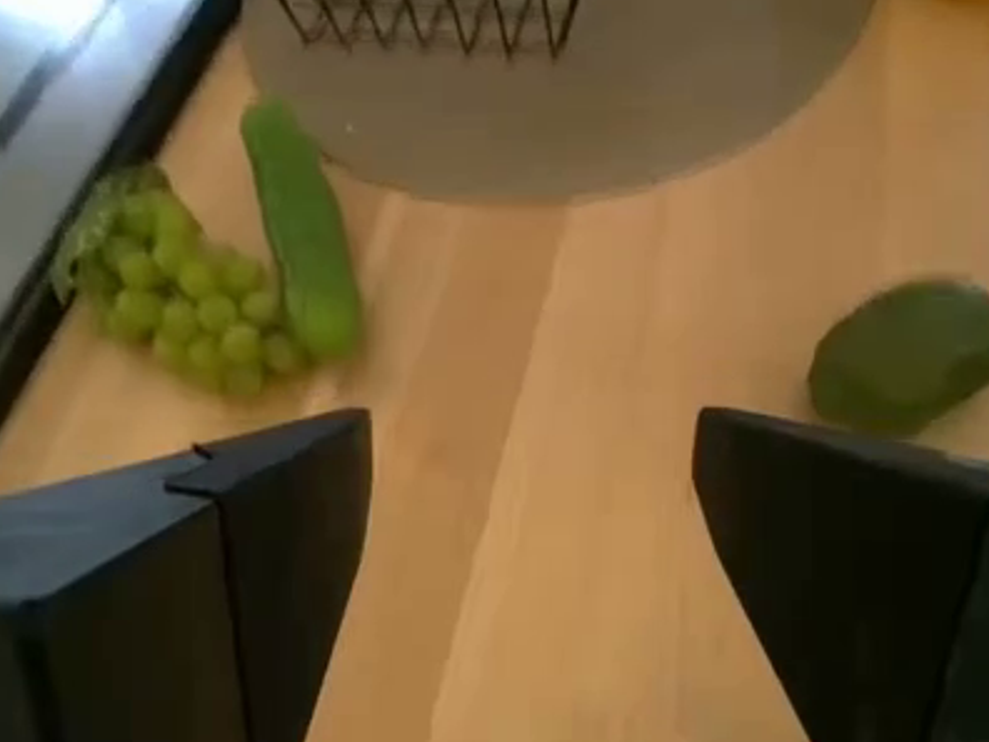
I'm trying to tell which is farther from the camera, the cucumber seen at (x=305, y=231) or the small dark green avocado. I think the cucumber.
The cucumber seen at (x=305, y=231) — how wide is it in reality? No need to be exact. Something like 34 mm.
